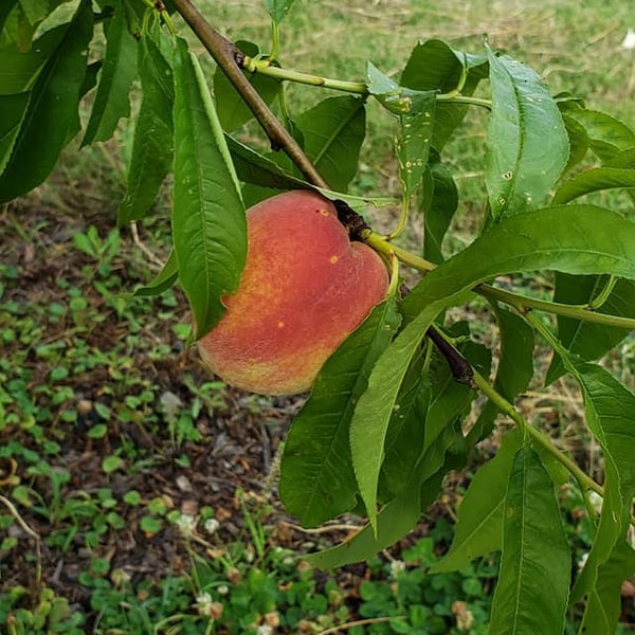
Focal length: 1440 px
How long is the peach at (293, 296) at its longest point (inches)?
2.8 inches
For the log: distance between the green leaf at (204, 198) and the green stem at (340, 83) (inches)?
4.4 inches
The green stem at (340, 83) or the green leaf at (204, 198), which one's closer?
the green leaf
